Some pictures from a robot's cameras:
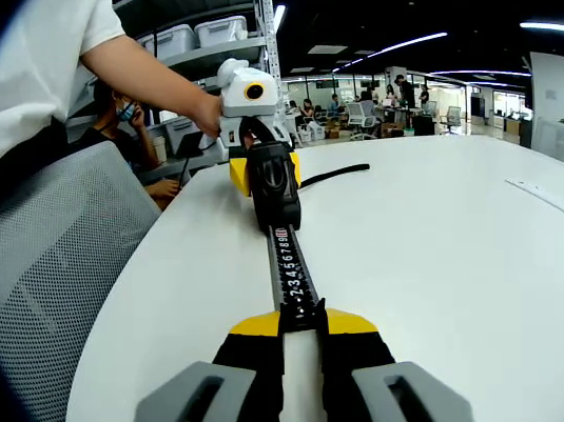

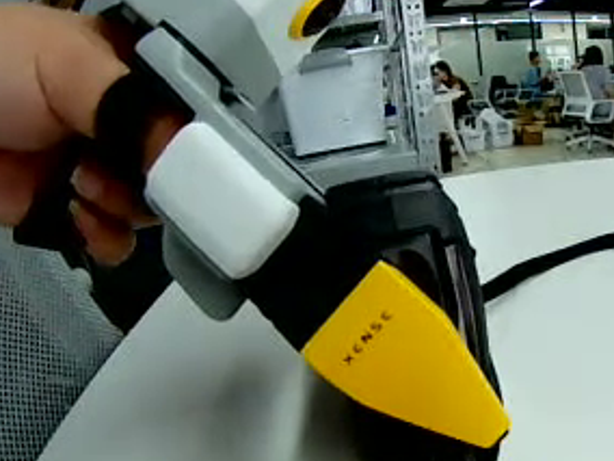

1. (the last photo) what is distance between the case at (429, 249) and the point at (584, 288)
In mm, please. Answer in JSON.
{"estimate_mm": 142}
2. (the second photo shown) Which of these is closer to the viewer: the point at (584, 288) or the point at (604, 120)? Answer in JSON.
{"estimate": "point at (584, 288)"}
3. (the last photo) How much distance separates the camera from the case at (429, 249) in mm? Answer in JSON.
{"estimate_mm": 121}
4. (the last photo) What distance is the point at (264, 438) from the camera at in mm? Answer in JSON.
{"estimate_mm": 166}
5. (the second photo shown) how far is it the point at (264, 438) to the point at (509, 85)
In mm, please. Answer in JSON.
{"estimate_mm": 6020}
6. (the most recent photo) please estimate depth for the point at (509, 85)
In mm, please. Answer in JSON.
{"estimate_mm": 5259}
